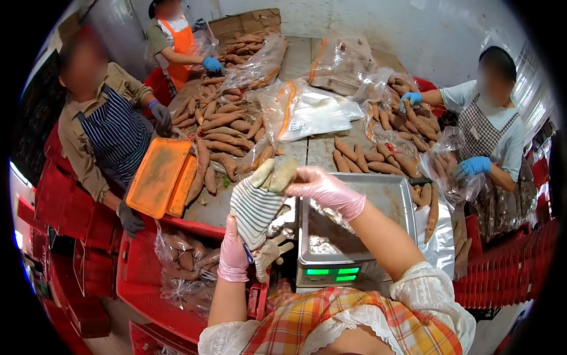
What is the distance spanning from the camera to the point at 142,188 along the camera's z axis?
1.630 feet

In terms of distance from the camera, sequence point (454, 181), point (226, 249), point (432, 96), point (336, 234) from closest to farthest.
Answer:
point (226, 249) → point (336, 234) → point (454, 181) → point (432, 96)

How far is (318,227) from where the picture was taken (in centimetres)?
43.7

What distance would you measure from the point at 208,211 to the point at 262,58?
2.527 feet

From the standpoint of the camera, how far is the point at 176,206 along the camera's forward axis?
0.509 m

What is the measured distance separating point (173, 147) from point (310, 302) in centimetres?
64.5

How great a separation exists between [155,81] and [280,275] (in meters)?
2.374

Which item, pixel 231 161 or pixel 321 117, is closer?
pixel 231 161

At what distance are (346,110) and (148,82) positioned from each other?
2406mm

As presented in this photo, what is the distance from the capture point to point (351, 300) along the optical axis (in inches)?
9.64

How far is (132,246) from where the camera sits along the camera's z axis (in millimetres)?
498

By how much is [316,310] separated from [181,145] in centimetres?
63.7

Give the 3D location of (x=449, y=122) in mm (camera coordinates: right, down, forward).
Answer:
(2206, -741, 1629)

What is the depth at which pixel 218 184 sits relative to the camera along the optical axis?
60.2cm

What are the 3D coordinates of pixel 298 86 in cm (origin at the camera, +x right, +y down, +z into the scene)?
(5.0, -40.2, 73.2)

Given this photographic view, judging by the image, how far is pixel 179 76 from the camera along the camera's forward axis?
35.22 inches

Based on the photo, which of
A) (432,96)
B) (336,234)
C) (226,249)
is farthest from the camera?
(432,96)

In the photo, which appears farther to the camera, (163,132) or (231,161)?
(163,132)

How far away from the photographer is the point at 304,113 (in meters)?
0.774

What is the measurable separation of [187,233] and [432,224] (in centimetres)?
94.7

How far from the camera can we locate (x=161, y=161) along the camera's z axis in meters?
0.550

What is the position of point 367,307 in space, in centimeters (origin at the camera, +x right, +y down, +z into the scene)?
(12.3, 20.2, 20.6)
